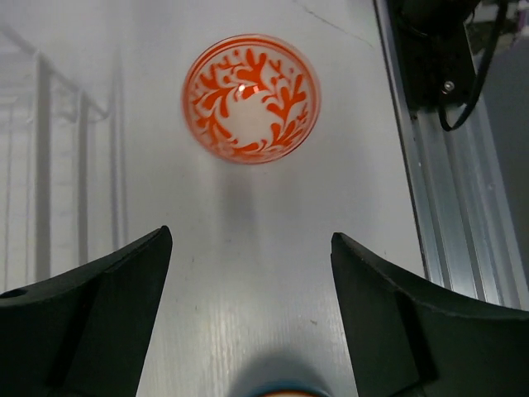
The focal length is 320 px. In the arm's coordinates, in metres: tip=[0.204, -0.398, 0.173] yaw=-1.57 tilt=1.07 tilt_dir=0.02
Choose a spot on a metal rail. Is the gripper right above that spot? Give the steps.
Metal rail: pixel (446, 190)
Going straight down, the gripper lands at: (263, 251)
Gap right in the picture ≈ 0.177 m
Gap up in the picture ≈ 0.061 m
Picture right, in the arm's axes = (cos(yaw), sin(yaw)) = (cos(-1.57), sin(-1.57)) = (0.001, -1.000)
Picture up, in the arm's axes = (-sin(yaw), cos(yaw)) = (1.000, 0.001)
Move = gap right · picture right + gap up · picture up = 0.177 · (0.001, -1.000) + 0.061 · (1.000, 0.001) = (0.061, -0.177) m
Target = tip + move = (0.204, -0.398) + (0.061, -0.177) = (0.265, -0.575) m
Length of the move = √(0.061² + (-0.177)²) = 0.187 m
Lined up (within 0.02 m)? 0.187 ≥ 0.02, so no
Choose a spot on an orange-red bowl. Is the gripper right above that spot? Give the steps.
Orange-red bowl: pixel (250, 98)
Going straight down, the gripper lands at: (263, 251)
Gap right in the picture ≈ -0.015 m
Gap up in the picture ≈ 0.145 m
Picture right, in the arm's axes = (cos(yaw), sin(yaw)) = (cos(-1.57), sin(-1.57)) = (0.001, -1.000)
Picture up, in the arm's axes = (-sin(yaw), cos(yaw)) = (1.000, 0.001)
Move = gap right · picture right + gap up · picture up = -0.015 · (0.001, -1.000) + 0.145 · (1.000, 0.001) = (0.145, 0.015) m
Target = tip + move = (0.204, -0.398) + (0.145, 0.015) = (0.349, -0.383) m
Length of the move = √(0.145² + 0.015²) = 0.146 m
Lined up (within 0.02 m)? 0.146 ≥ 0.02, so no
